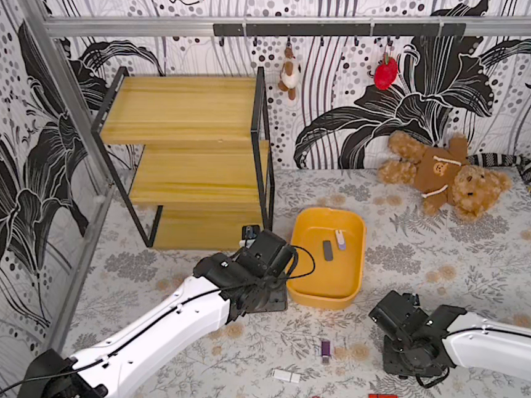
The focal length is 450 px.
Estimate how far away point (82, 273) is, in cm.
106.2
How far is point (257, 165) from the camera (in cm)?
85.2
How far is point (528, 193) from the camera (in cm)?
121.2
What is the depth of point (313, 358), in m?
0.907
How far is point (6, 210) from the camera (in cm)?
84.9
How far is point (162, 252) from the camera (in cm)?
107.2
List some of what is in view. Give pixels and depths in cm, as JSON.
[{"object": "red hanging strawberry toy", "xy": [385, 73], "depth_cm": 96.1}, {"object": "wooden shelf black frame", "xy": [206, 148], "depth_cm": 106.1}, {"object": "brown teddy bear", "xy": [443, 175], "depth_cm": 111.7}, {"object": "small hanging plush toy", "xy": [289, 73], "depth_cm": 94.7}]
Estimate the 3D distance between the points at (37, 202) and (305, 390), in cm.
68.3
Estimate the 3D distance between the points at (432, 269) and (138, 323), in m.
0.730
